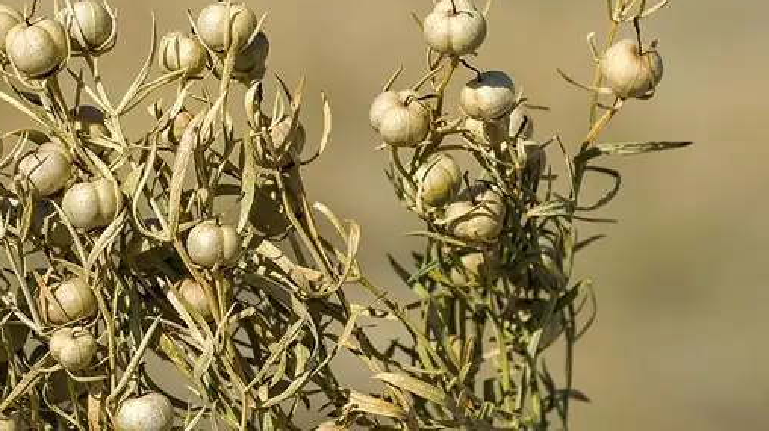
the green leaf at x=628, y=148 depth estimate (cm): 32.9
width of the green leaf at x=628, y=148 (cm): 0.2
